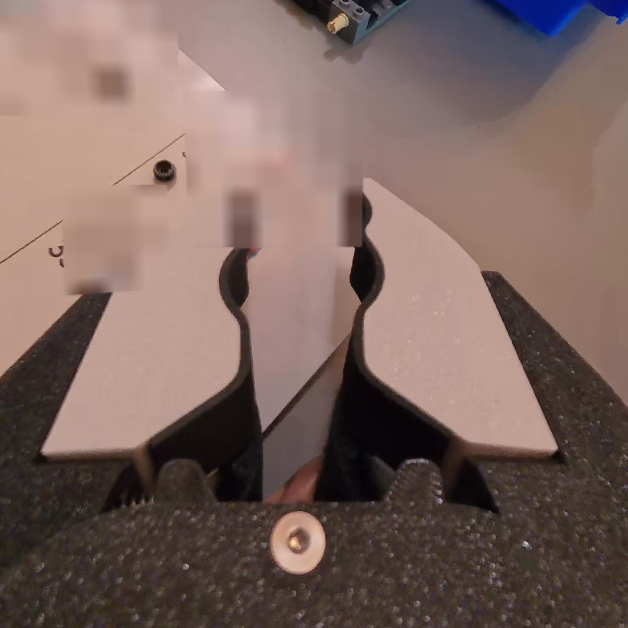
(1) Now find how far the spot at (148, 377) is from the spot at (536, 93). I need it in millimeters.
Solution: roughly 217 millimeters
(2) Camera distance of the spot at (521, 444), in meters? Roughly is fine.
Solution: roughly 0.07 meters
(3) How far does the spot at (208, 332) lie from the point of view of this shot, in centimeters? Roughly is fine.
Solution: roughly 8 centimeters
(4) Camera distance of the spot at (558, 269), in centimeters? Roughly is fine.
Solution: roughly 18 centimeters
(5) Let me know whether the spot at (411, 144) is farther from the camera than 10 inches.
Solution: no
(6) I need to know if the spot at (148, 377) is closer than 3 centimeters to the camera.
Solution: no
